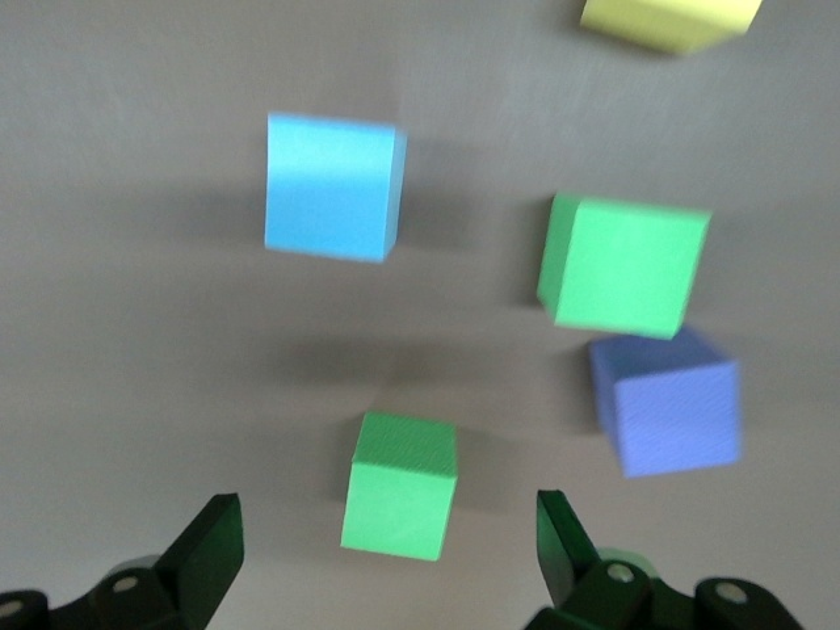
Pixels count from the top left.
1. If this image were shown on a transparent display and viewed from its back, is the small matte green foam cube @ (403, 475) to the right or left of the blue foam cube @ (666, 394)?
right
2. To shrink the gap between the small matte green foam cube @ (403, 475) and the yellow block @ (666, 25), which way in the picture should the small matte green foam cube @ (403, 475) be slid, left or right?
right
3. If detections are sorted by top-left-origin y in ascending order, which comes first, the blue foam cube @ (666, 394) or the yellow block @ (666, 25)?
the yellow block
